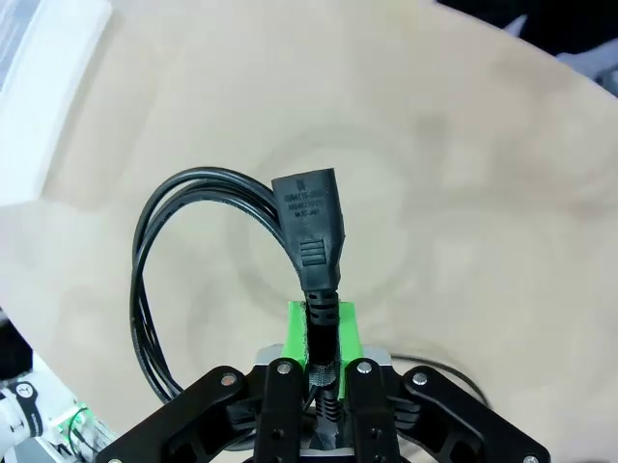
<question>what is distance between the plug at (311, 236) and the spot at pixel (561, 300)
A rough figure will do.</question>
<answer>About 23 cm.</answer>
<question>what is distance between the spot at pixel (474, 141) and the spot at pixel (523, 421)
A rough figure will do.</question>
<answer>About 25 cm.</answer>
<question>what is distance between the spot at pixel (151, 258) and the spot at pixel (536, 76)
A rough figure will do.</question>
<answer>About 40 cm.</answer>
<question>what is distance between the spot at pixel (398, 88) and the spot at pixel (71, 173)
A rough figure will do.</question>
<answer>About 38 cm.</answer>
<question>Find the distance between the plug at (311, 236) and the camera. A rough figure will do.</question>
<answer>About 13 cm.</answer>
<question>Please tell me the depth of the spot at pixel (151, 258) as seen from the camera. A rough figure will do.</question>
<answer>About 33 cm.</answer>
